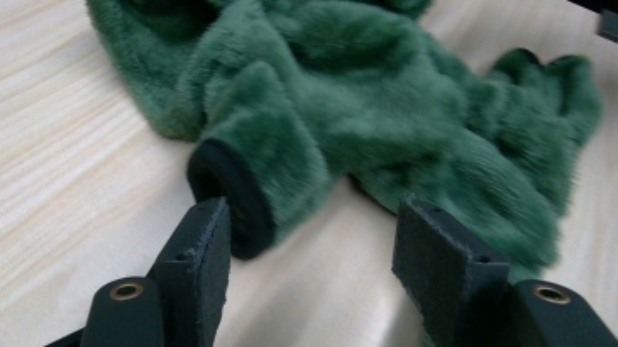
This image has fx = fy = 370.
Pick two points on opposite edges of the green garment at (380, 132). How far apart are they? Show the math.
True size ≈ 22.1 cm
Opposite edges: (148, 119), (582, 144)
Apparent size = sqrt((582 - 148)^2 + (144 - 119)^2) = 435 px
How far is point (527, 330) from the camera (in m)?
0.06
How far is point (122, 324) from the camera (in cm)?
6.0
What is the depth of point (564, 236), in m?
0.19
